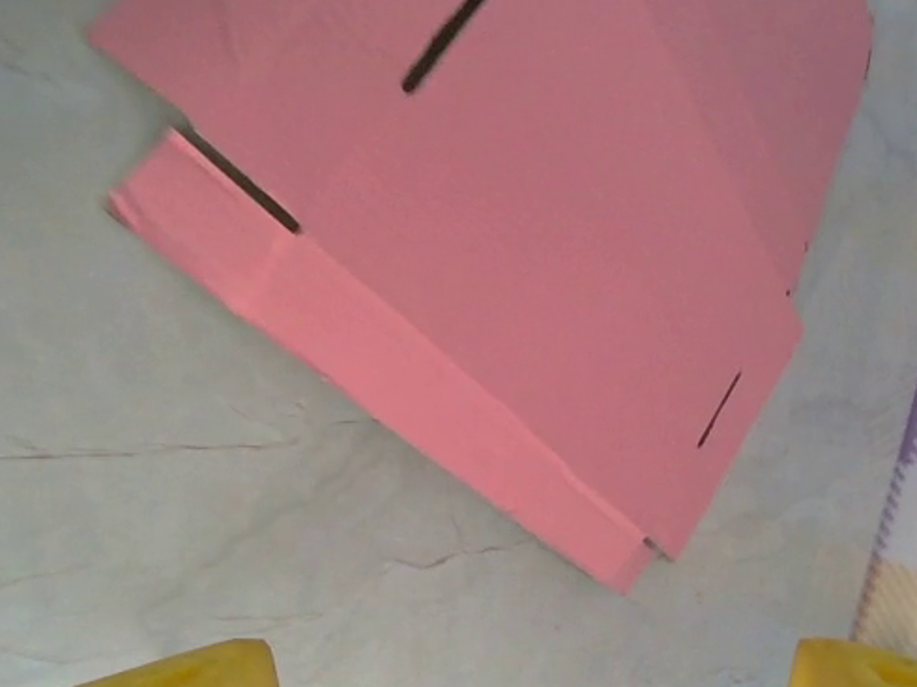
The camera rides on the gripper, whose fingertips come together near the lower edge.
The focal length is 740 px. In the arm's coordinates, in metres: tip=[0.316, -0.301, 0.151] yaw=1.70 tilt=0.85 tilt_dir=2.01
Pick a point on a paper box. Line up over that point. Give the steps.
Paper box: at (539, 231)
Where the gripper would land: (142, 473)
Error right in the picture ≈ 0.113 m
Error up in the picture ≈ 0.057 m
Picture right, in the arm's axes = (cos(yaw), sin(yaw)) = (cos(1.70), sin(1.70)) = (-0.129, 0.992)
Picture up, in the arm's axes = (-sin(yaw), cos(yaw)) = (-0.992, -0.129)
Move = error right × picture right + error up × picture up = 0.113 × (-0.129, 0.992) + 0.057 × (-0.992, -0.129) = (-0.071, 0.105) m
Goal = tip + move = (0.316, -0.301) + (-0.071, 0.105) = (0.245, -0.196) m
Length of the move = √((-0.071)² + 0.105²) = 0.127 m
Lined up before the move (within 0.02 m)? 0.127 ≥ 0.02, so no
